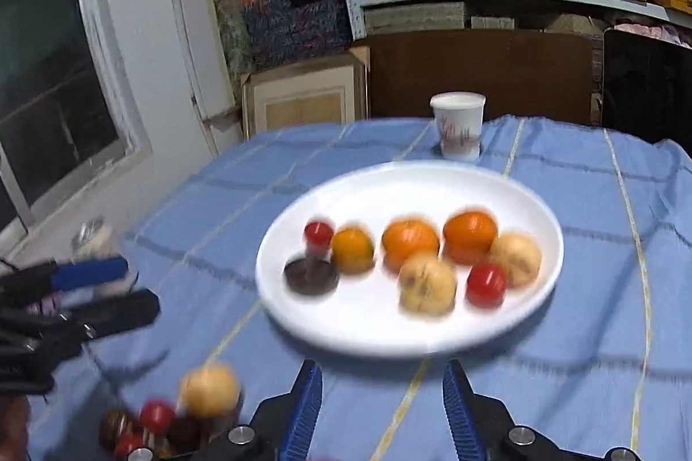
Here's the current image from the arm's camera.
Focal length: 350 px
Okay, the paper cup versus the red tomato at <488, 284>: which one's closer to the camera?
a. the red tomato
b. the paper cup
a
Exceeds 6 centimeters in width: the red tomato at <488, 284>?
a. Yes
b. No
b
